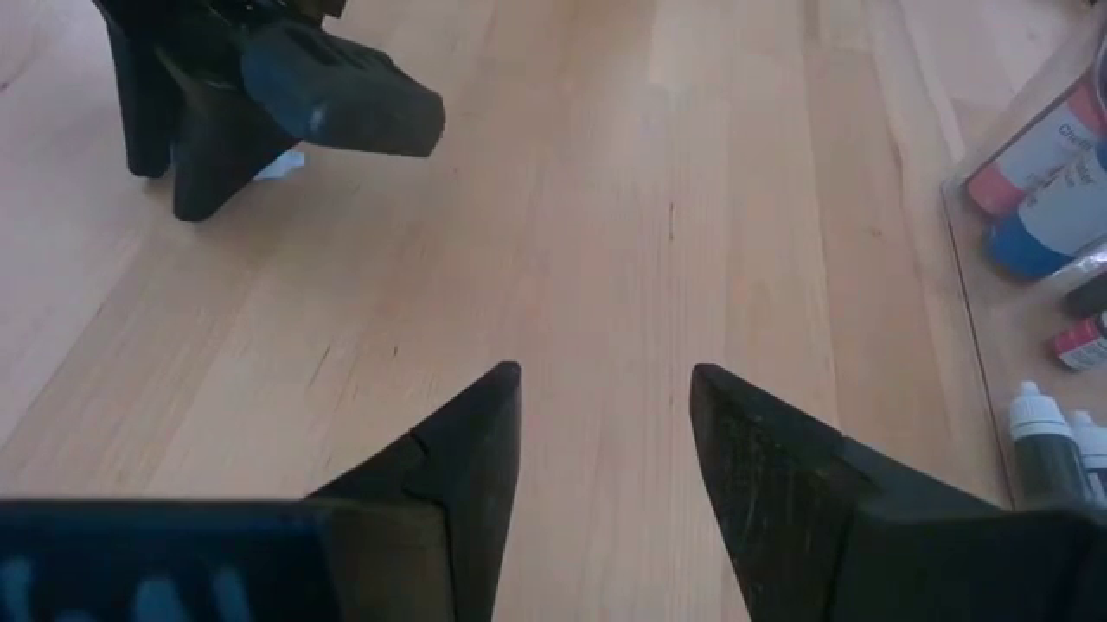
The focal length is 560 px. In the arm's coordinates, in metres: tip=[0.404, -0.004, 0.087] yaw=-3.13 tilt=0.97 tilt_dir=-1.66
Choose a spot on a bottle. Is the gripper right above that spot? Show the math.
Bottle: at (1047, 451)
Spot straight below the gripper: (542, 522)
Gap right in the image ≈ 0.183 m
Gap up in the image ≈ 0.026 m
Image right, in the arm's axes = (cos(yaw), sin(yaw)) = (cos(-3.13), sin(-3.13)) = (-1.000, -0.012)
Image up, in the arm's axes = (-sin(yaw), cos(yaw)) = (0.012, -1.000)
Move = gap right × image right + gap up × image up = 0.183 × (-1.000, -0.012) + 0.026 × (0.012, -1.000) = (-0.183, -0.028) m
Target = tip + move = (0.404, -0.004) + (-0.183, -0.028) = (0.221, -0.032) m
Distance to move = √((-0.183)² + (-0.028)²) = 0.185 m
Lined up (within 0.02 m)? 0.185 ≥ 0.02, so no
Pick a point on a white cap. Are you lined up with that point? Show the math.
White cap: at (1035, 413)
Spot straight below the gripper: (542, 522)
Gap right in the image ≈ 0.182 m
Gap up in the image ≈ 0.040 m
Image right, in the arm's axes = (cos(yaw), sin(yaw)) = (cos(-3.13), sin(-3.13)) = (-1.000, -0.012)
Image up, in the arm's axes = (-sin(yaw), cos(yaw)) = (0.012, -1.000)
Move = gap right × image right + gap up × image up = 0.182 × (-1.000, -0.012) + 0.040 × (0.012, -1.000) = (-0.182, -0.042) m
Target = tip + move = (0.404, -0.004) + (-0.182, -0.042) = (0.222, -0.046) m
Distance to move = √((-0.182)² + (-0.042)²) = 0.187 m
Lined up (within 0.02 m)? 0.187 ≥ 0.02, so no
